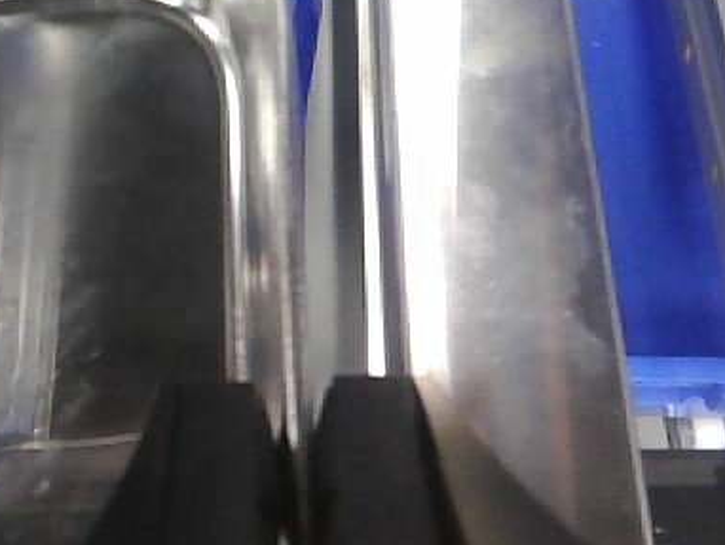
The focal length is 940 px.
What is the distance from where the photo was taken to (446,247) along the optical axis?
0.203 m

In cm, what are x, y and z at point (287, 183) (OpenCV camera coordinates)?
(-1.4, -1.7, 18.0)

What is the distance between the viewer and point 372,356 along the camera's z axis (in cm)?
20.8

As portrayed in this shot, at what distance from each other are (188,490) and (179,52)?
0.418 ft

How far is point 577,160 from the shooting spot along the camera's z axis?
0.199 meters

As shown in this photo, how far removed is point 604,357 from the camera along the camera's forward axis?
0.647 feet

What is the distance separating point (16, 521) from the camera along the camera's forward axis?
0.596 feet

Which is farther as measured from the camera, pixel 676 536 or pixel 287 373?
pixel 676 536

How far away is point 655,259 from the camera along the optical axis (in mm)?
768

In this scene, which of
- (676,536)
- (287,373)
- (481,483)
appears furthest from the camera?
(676,536)

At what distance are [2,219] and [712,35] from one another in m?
0.166

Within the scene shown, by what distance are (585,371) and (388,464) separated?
0.106 meters

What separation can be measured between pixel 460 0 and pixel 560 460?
0.098 meters

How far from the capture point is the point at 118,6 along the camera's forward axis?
19.7cm

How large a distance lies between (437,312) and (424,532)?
4.46 inches

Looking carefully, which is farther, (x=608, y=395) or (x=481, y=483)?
(x=608, y=395)

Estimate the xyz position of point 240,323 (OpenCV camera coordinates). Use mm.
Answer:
(-24, 10, 185)

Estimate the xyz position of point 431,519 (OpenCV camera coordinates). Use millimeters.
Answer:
(6, 23, 92)

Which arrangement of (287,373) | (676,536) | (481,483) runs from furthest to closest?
1. (676,536)
2. (287,373)
3. (481,483)

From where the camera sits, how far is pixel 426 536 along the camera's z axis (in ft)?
0.293

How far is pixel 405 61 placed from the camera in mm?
207

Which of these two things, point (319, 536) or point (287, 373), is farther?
point (287, 373)

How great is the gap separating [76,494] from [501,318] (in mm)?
91
